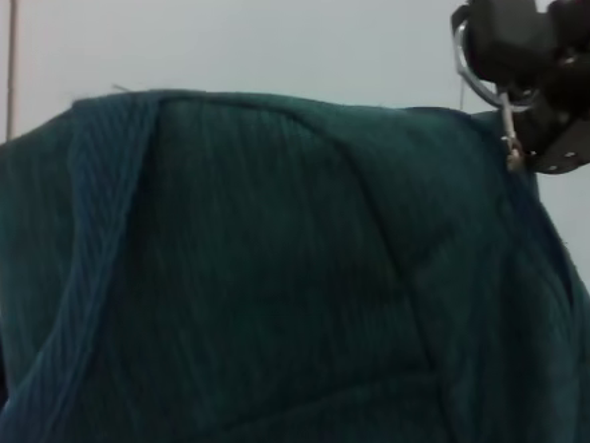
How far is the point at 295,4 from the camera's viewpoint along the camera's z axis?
0.549 m

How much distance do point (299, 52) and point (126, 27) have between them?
0.126 meters

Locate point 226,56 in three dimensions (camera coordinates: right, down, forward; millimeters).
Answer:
(-43, -104, 519)

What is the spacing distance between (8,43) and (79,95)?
45 mm

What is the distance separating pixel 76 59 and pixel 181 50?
0.218 ft

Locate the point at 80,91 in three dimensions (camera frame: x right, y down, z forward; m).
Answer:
(-0.119, -0.073, 0.463)

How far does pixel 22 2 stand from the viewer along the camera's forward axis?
0.442 m

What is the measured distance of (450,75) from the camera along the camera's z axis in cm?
64.5

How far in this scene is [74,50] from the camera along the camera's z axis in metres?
0.459

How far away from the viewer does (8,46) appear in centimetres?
43.8

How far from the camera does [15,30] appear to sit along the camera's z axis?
44.0cm

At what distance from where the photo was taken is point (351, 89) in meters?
0.583

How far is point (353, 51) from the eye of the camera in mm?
583

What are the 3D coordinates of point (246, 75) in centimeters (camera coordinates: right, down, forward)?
(-3.1, -9.4, 52.9)

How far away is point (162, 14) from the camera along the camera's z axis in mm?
491
